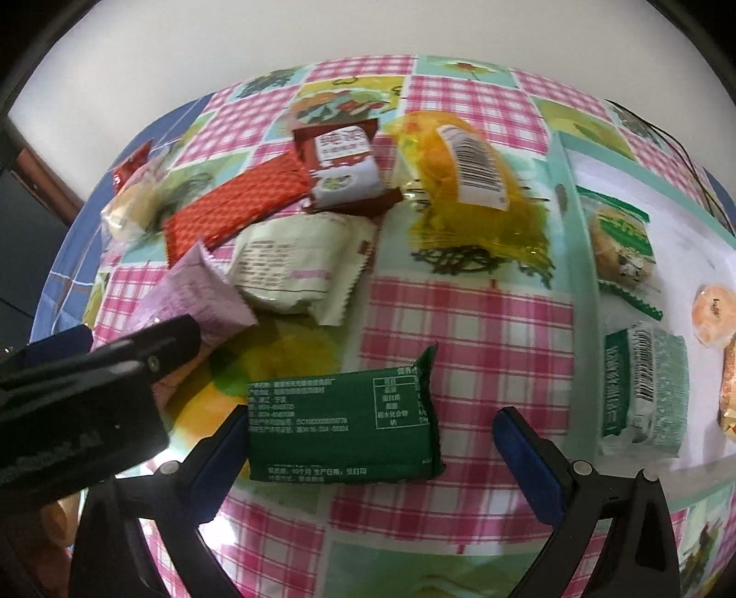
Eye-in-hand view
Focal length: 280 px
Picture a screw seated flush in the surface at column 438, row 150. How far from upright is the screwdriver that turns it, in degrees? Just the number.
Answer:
42
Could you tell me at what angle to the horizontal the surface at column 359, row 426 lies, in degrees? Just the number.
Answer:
2
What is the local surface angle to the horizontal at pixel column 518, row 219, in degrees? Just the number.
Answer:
68
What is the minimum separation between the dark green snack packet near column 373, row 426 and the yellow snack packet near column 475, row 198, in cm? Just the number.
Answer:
4.2
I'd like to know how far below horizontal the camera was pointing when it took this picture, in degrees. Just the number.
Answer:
64
